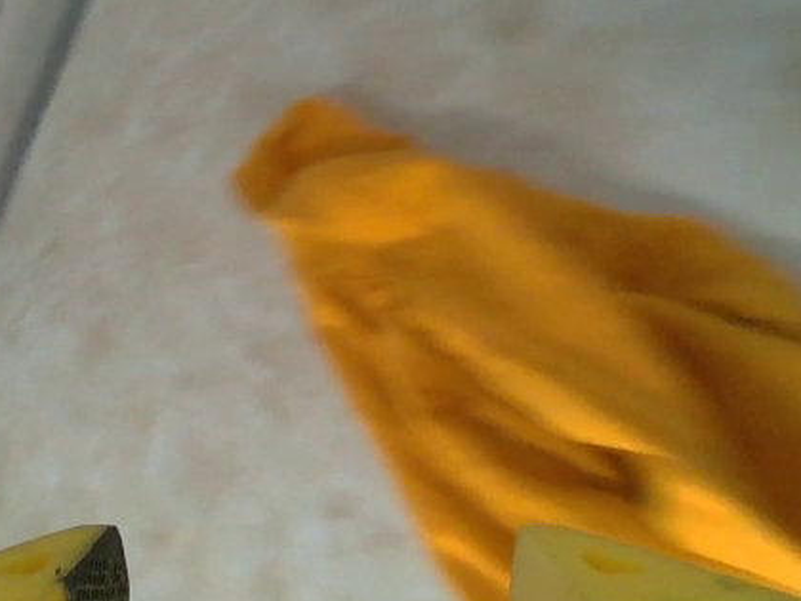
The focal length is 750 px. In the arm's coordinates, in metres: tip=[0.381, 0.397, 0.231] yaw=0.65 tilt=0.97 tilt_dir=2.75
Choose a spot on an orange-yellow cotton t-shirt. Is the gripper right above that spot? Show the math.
Orange-yellow cotton t-shirt: at (561, 350)
Spot straight below the gripper: (686, 546)
Offset right in the picture ~ -0.016 m
Offset up in the picture ~ 0.061 m
Picture right, in the arm's axes = (cos(yaw), sin(yaw)) = (cos(0.65), sin(0.65)) = (0.796, 0.605)
Picture up, in the arm's axes = (-sin(yaw), cos(yaw)) = (-0.605, 0.796)
Move = offset right * picture right + offset up * picture up = -0.016 * (0.796, 0.605) + 0.061 * (-0.605, 0.796) = (-0.050, 0.039) m
Target = tip + move = (0.381, 0.397) + (-0.050, 0.039) = (0.331, 0.436) m
Length of the move = sqrt((-0.050)**2 + 0.039**2) = 0.063 m
Lined up (within 0.02 m)? 0.063 >= 0.02, so no
